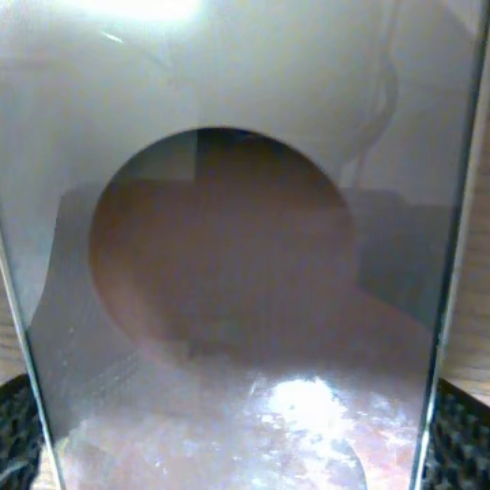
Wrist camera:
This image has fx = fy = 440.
Input: How close are the fingertips to the phone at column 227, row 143, distance-wise? A rough figure will do. Reply in plain English.
Output: From the end effector fingertips to the phone it is 5 centimeters.
